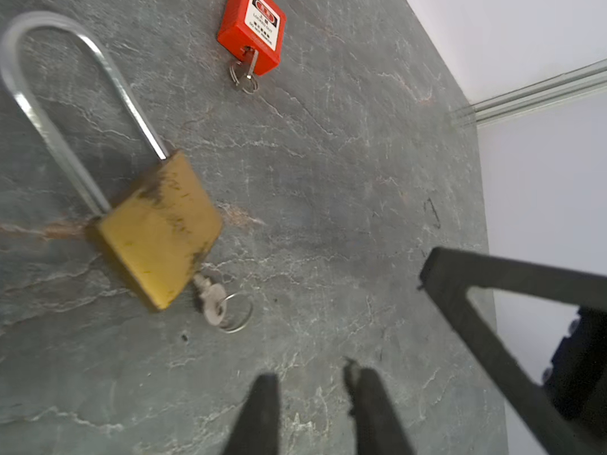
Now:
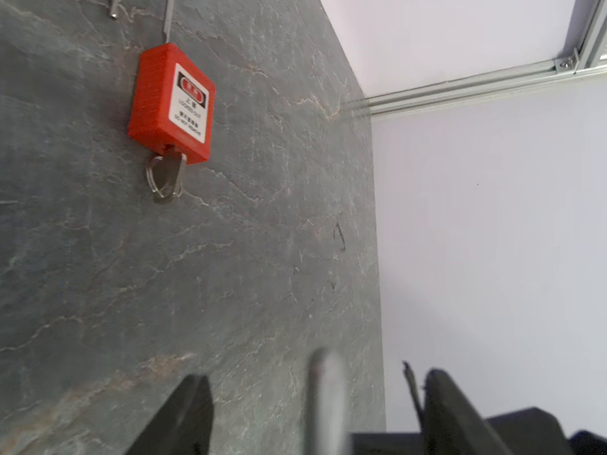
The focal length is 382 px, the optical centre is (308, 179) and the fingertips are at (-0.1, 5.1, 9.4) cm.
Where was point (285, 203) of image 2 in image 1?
[362, 150]
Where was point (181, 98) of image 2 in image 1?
[255, 13]
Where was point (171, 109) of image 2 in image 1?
[247, 17]
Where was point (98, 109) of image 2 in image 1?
[196, 16]
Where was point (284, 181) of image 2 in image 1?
[362, 132]
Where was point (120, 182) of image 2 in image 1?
[208, 69]
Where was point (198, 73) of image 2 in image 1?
[271, 2]
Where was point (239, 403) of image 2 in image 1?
[308, 292]
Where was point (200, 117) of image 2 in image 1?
[272, 31]
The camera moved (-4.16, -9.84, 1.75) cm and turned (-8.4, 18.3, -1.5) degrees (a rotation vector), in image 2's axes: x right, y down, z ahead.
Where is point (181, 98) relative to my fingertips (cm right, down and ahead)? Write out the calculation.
Same point in image 1: (255, 13)
Lens distortion: small
Without the rotation = (255, 13) rotated by (8.4, -18.3, 1.5) degrees = (115, -85)
Shift in y = -85 − 98 = -183 px
Pixels from centre = -85 − 179 = -264 px
Depth = (focal length × move down − pixels from centre × move ahead) ÷ shift = (382 × (-9.84) − (-264) × 1.75) ÷ (-183) = (-3758.88 − (-462)) ÷ (-183) = -3296.88 ÷ (-183) = 18.0 cm
Right of the camera ≈ -6.0 cm
Down from the camera ≈ -3.6 cm
Offset = (right, down, depth) − fingertips = (-6.0, -3.6, 18.0) − (-0.1, 5.1, 9.4) = (-5.9, -8.7, 8.6) cm
Between the fingers? no
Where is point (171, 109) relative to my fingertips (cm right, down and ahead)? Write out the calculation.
Same point in image 1: (247, 17)
Lens distortion: small
Without the rotation = (247, 17) rotated by (8.4, -18.3, 1.5) degrees = (105, -82)
Shift in y = -82 − 109 = -191 px
Pixels from centre = -82 − 179 = -261 px
Depth = (focal length × move down − pixels from centre × move ahead) ÷ shift = (382 × (-9.84) − (-261) × 1.75) ÷ (-191) = (-3758.88 − (-456.75)) ÷ (-191) = -3302.13 ÷ (-191) = 17.3 cm
Right of the camera ≈ -6.2 cm
Down from the camera ≈ -3.0 cm
Offset = (right, down, depth) − fingertips = (-6.2, -3.0, 17.3) − (-0.1, 5.1, 9.4) = (-6.1, -8.1, 7.9) cm
Between the fingers? no
